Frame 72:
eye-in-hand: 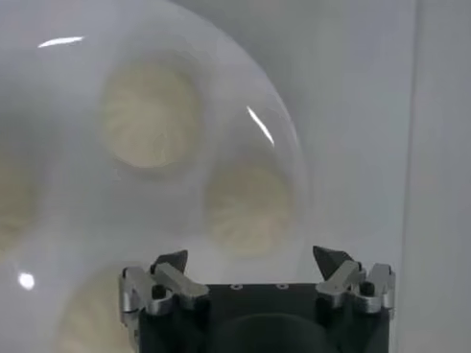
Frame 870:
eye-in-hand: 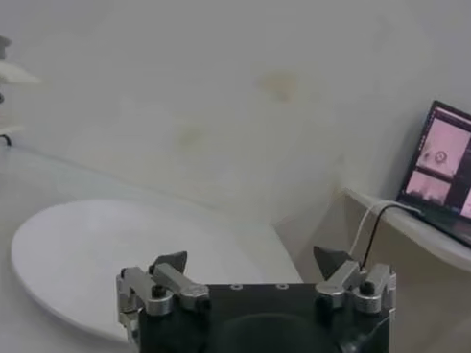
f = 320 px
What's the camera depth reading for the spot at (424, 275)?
32.8 in

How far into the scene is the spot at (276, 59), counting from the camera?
27.0 in

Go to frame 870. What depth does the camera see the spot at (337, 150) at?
29.6 in

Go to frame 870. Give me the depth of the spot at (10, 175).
21.4 in

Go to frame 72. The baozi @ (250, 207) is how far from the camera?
11.4 in

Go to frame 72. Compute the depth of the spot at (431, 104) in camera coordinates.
15.7 in

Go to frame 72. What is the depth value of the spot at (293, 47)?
12.6 in

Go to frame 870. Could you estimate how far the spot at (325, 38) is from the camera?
26.9 in

